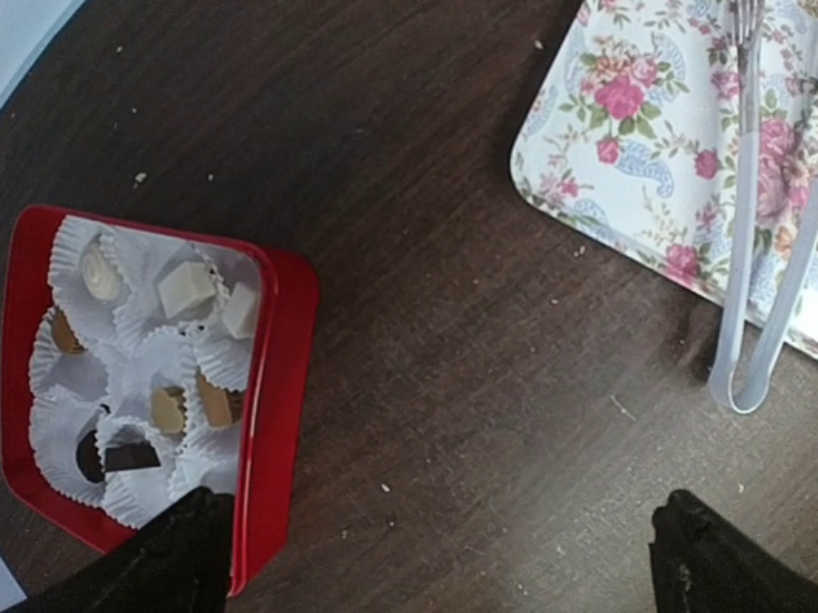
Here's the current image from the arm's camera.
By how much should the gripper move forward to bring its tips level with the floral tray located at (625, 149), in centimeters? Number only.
18.8
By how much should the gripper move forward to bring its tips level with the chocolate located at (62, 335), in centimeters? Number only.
15.9
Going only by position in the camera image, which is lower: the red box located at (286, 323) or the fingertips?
the fingertips
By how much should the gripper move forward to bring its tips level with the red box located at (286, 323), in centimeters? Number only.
13.5
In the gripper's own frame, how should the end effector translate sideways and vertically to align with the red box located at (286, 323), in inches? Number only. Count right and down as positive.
[-2.8, 1.4]
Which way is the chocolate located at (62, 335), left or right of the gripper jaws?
left
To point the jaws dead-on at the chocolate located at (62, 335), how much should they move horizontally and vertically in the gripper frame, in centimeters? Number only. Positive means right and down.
[-23.7, 6.8]
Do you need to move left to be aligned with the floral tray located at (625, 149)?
no
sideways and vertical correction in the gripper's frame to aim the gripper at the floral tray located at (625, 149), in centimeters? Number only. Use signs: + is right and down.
[9.4, -3.5]
